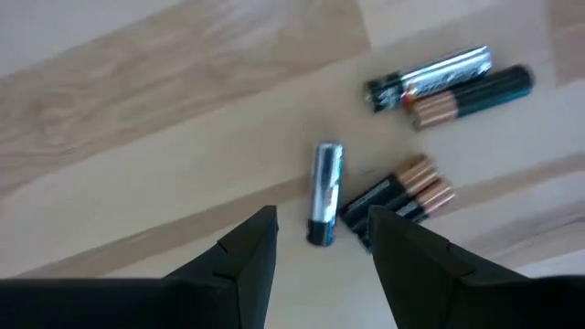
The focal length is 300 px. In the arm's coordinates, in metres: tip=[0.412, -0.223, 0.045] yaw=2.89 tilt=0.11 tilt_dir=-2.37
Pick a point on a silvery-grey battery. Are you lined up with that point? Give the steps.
Silvery-grey battery: at (327, 167)
Spot straight below the gripper: (312, 189)
Error right in the image: about 0.006 m
Error up in the image: about 0.012 m
Image right, in the arm's axes = (cos(yaw), sin(yaw)) = (cos(2.89), sin(2.89)) = (-0.969, 0.249)
Image up, in the arm's axes = (-sin(yaw), cos(yaw)) = (-0.249, -0.969)
Move = error right * image right + error up * image up = 0.006 * (-0.969, 0.249) + 0.012 * (-0.249, -0.969) = (-0.009, -0.010) m
New position = tip + move = (0.412, -0.223) + (-0.009, -0.010) = (0.403, -0.233) m
Length of the move = sqrt((-0.009)^2 + (-0.010)^2) = 0.013 m
Lined up (within 0.02 m)? 0.013 < 0.02, so yes
